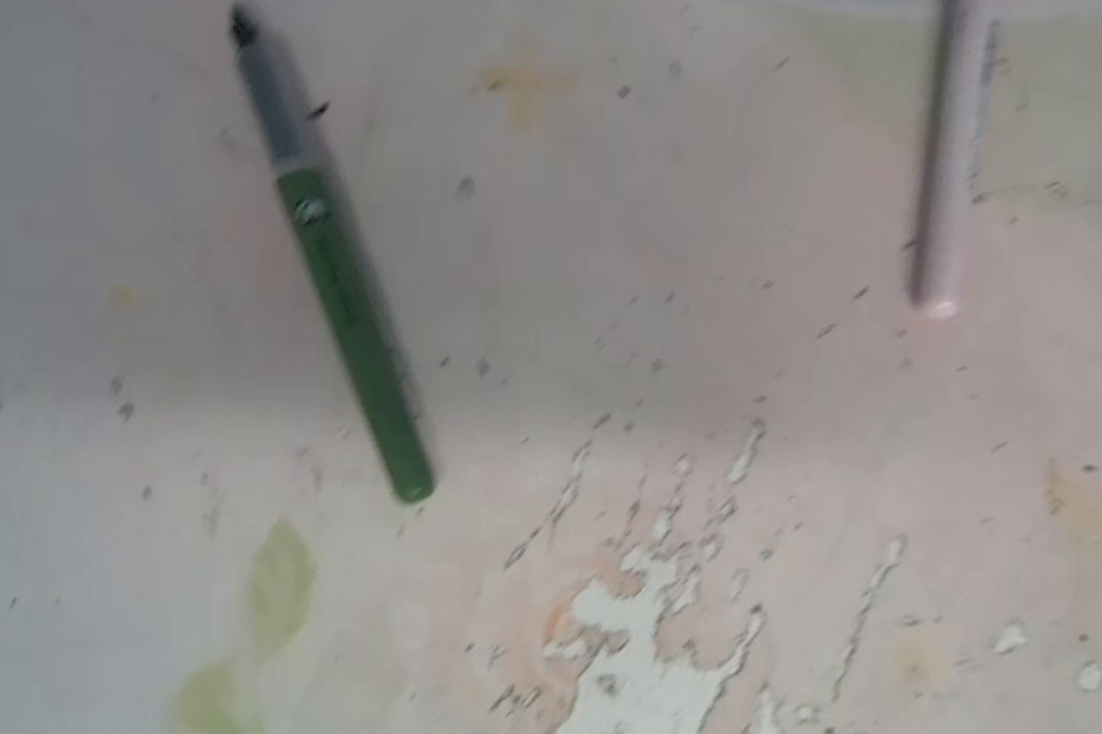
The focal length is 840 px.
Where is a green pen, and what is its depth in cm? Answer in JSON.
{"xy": [303, 175], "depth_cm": 20.5}
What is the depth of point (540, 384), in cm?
21.5
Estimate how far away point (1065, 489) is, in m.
0.220
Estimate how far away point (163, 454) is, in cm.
21.0
